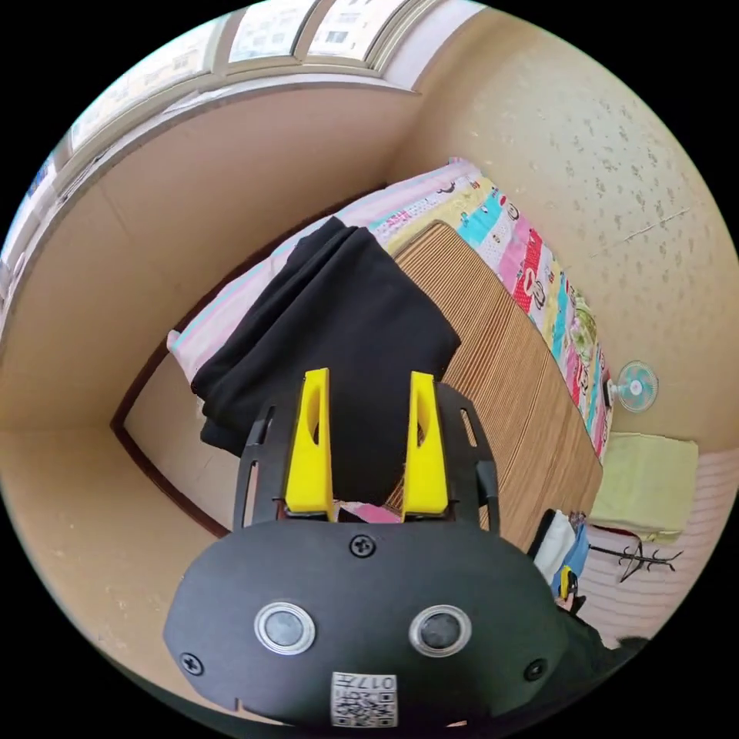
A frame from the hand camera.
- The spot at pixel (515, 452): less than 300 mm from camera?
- no
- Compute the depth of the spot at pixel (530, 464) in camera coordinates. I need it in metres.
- ~0.616 m
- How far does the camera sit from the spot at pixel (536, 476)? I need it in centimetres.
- ~62.0 cm
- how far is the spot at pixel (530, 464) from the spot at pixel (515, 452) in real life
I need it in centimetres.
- ~12.9 cm
